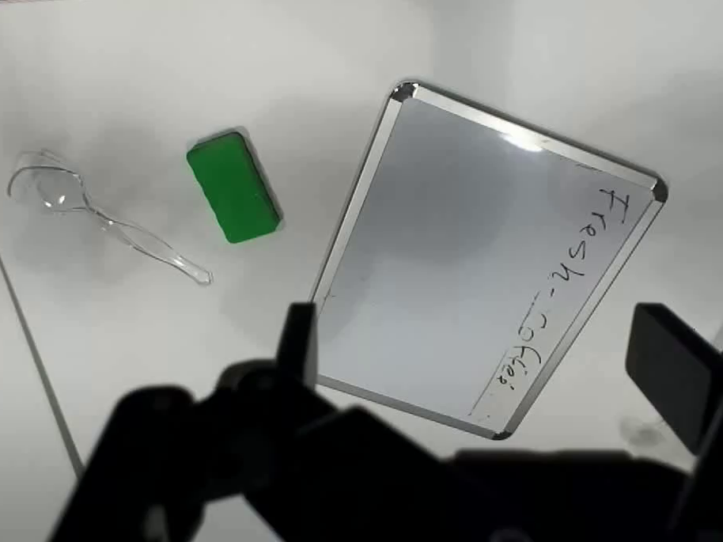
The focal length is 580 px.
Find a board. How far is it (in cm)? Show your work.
Pixel: (496, 220)
Endpoints: (341, 221), (587, 318)
Size in pixels = sqrt((587 - 341)^2 + (318 - 221)^2) = 264 px
True size: about 28.1 cm
Distance = focal length * true size / size in pixels = 580 * 28.1 / 264 = 61.7 cm
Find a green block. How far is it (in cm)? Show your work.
Pixel: (221, 163)
Endpoints: (210, 139), (256, 236)
Size in pixels = sqrt((256 - 210)^2 + (236 - 139)^2) = 107 px
True size: about 10.3 cm
Distance = focal length * true size / size in pixels = 580 * 10.3 / 107 = 55.8 cm
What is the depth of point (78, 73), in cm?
53.8
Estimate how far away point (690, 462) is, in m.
0.70
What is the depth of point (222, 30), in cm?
51.2
